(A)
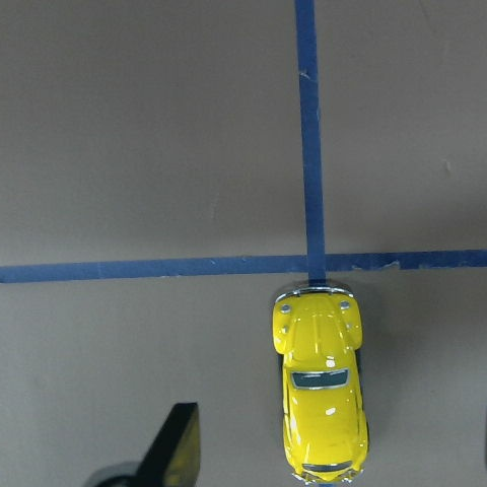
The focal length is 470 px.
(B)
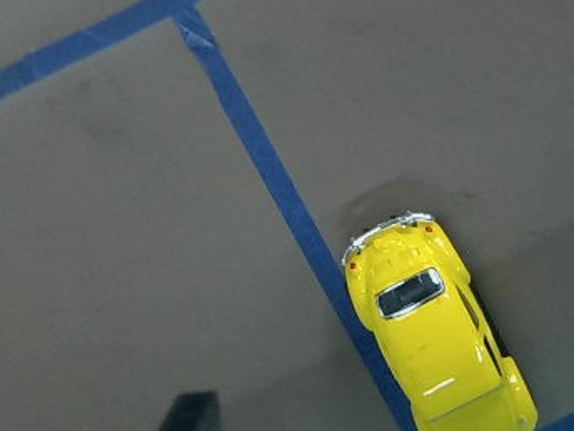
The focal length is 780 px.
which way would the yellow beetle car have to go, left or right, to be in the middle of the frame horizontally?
left
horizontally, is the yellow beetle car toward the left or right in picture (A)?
right
